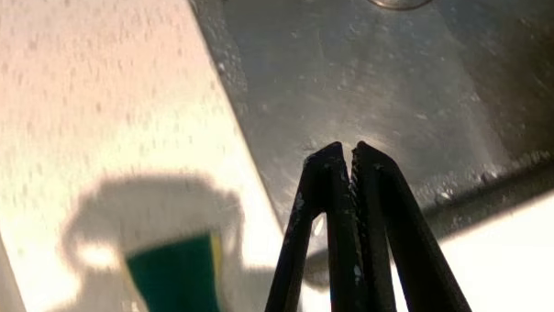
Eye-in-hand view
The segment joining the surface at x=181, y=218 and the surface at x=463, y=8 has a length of 0.452 metres.
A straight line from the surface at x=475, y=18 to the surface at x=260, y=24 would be 0.238 metres long.
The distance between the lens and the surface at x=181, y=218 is 0.355 metres.
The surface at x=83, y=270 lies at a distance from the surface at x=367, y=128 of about 0.360 metres.
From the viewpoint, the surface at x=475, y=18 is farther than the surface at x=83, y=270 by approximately 0.317 metres.
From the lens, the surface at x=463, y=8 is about 0.664 metres away.
